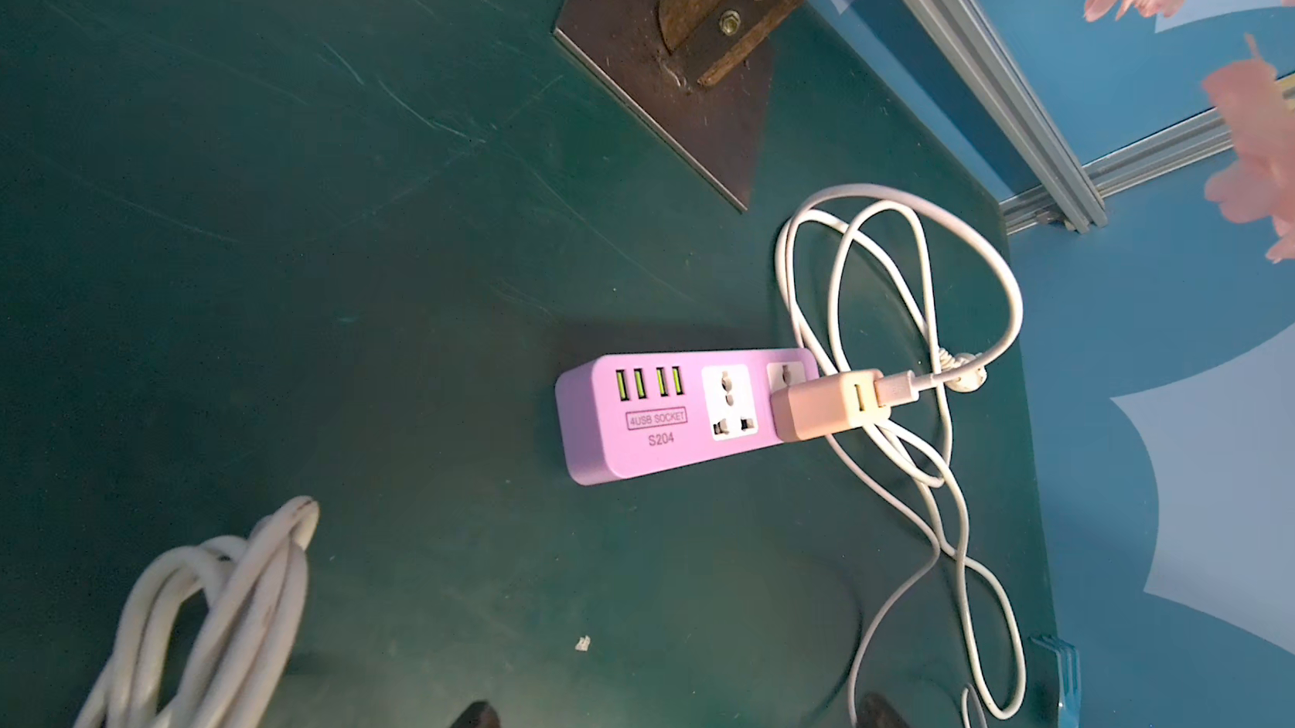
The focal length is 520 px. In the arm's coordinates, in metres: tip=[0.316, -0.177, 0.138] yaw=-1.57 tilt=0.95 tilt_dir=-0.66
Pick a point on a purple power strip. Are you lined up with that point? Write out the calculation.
Purple power strip: pixel (668, 421)
Spot straight below the gripper: (454, 626)
Offset right in the picture ≈ 0.074 m
Offset up in the picture ≈ 0.075 m
Picture right, in the arm's axes = (cos(yaw), sin(yaw)) = (cos(-1.57), sin(-1.57)) = (0.001, -1.000)
Picture up, in the arm's axes = (-sin(yaw), cos(yaw)) = (1.000, 0.001)
Move = offset right · picture right + offset up · picture up = 0.074 · (0.001, -1.000) + 0.075 · (1.000, 0.001) = (0.075, -0.074) m
Goal = tip + move = (0.316, -0.177) + (0.075, -0.074) = (0.391, -0.251) m
Distance to move = √(0.075² + (-0.074)²) = 0.105 m
Lined up (within 0.02 m)? 0.105 ≥ 0.02, so no
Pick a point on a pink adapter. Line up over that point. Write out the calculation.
Pink adapter: pixel (822, 406)
Spot straight below the gripper: (454, 626)
Offset right in the picture ≈ 0.142 m
Offset up in the picture ≈ 0.085 m
Picture right, in the arm's axes = (cos(yaw), sin(yaw)) = (cos(-1.57), sin(-1.57)) = (0.001, -1.000)
Picture up, in the arm's axes = (-sin(yaw), cos(yaw)) = (1.000, 0.001)
Move = offset right · picture right + offset up · picture up = 0.142 · (0.001, -1.000) + 0.085 · (1.000, 0.001) = (0.085, -0.142) m
Goal = tip + move = (0.316, -0.177) + (0.085, -0.142) = (0.401, -0.319) m
Distance to move = √(0.085² + (-0.142)²) = 0.165 m
Lined up before the move (within 0.02 m)? 0.165 ≥ 0.02, so no
